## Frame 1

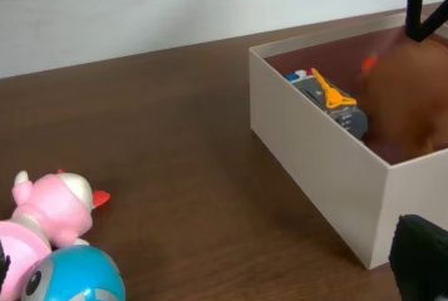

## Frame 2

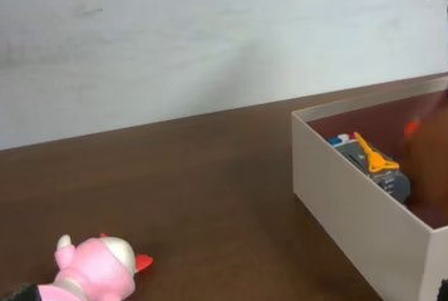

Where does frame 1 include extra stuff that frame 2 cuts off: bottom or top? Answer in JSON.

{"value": "bottom"}

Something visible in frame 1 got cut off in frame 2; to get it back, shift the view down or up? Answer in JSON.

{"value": "down"}

